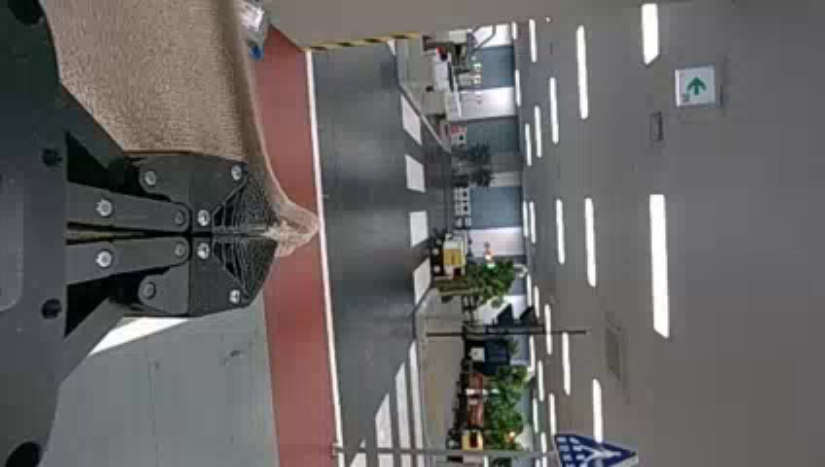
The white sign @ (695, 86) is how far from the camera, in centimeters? 262.2 centimeters from the camera.
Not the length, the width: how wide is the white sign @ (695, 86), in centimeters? About 22.7 centimeters.
